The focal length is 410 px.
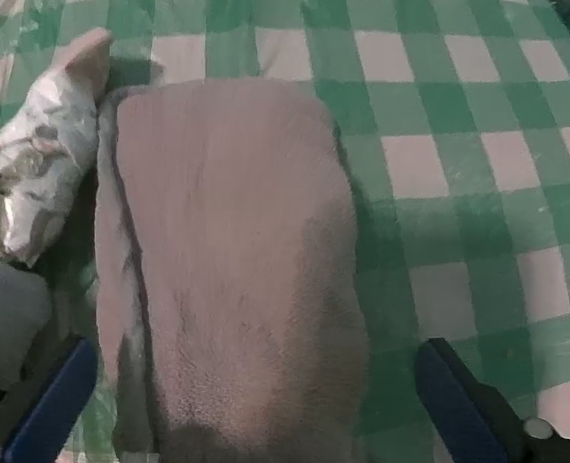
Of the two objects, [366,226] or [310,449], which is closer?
[310,449]

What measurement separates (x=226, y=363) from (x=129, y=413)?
0.04 metres

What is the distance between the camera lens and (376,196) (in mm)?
186

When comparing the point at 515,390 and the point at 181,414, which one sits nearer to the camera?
the point at 181,414

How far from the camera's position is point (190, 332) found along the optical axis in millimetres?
122

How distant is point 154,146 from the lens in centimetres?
15.9

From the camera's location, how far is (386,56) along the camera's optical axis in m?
0.21

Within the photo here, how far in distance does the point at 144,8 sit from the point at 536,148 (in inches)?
9.43

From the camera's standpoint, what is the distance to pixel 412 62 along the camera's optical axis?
8.32 inches

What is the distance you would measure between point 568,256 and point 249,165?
17.1cm

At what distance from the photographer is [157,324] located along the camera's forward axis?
0.12 meters

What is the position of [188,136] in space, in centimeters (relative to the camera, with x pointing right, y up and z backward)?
(-3.9, 3.9, -16.1)

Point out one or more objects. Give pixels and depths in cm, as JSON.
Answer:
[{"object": "grey fleece", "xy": [232, 265], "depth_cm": 13.4}]

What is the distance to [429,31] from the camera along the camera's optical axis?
21.7 cm

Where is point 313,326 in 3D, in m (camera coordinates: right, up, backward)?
(0.009, -0.029, -0.123)

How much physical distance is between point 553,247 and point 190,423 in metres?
0.19

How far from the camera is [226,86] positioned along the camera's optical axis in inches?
6.97

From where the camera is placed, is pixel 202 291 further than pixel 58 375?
Yes
